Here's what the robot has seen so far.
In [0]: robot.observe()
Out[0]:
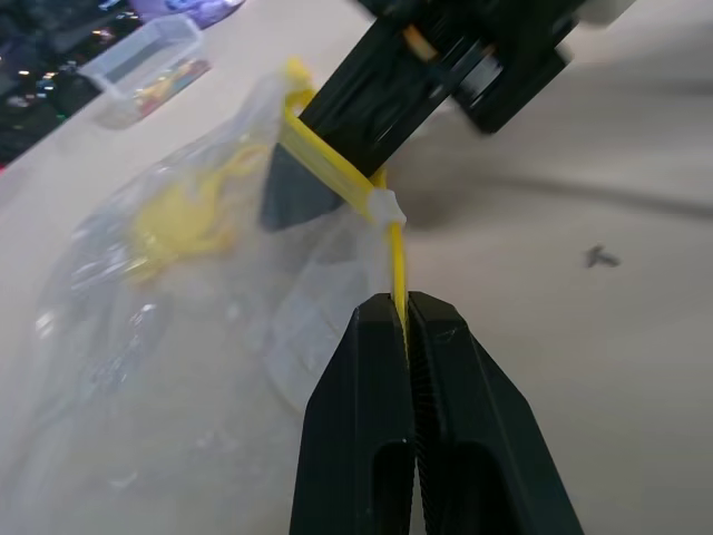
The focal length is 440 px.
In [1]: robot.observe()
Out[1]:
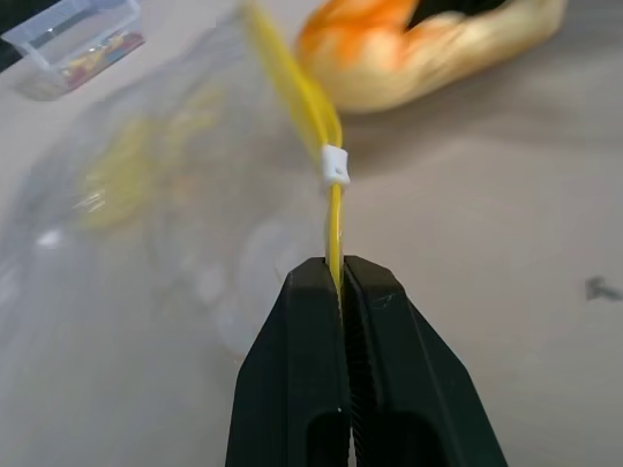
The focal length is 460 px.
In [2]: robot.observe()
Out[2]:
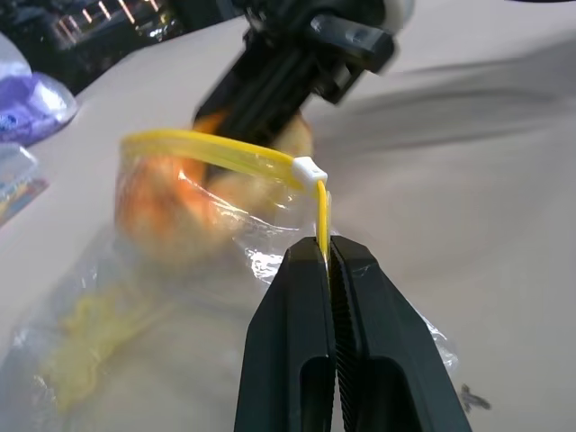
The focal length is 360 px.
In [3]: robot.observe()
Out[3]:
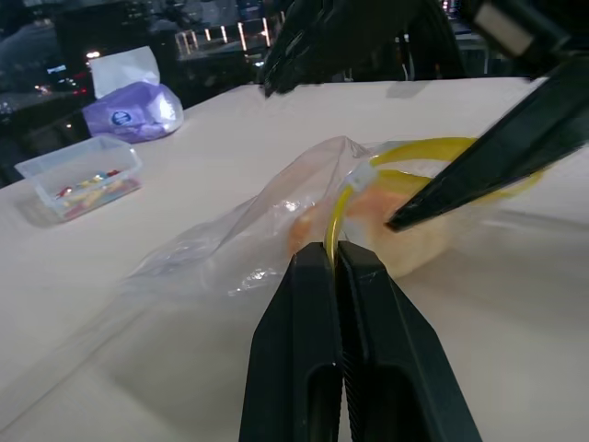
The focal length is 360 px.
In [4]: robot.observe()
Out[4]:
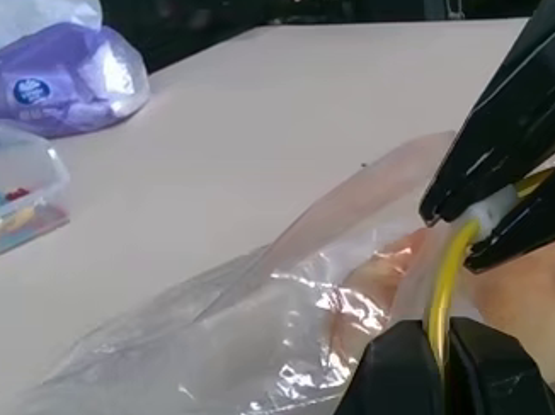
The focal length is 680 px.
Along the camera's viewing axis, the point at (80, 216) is 414 mm out.
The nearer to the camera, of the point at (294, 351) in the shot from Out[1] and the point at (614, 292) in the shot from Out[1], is the point at (294, 351) in the shot from Out[1].
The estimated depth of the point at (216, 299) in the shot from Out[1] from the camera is 163 mm.
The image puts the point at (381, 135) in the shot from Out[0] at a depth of 134 mm.
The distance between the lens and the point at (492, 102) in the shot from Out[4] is 109 mm.
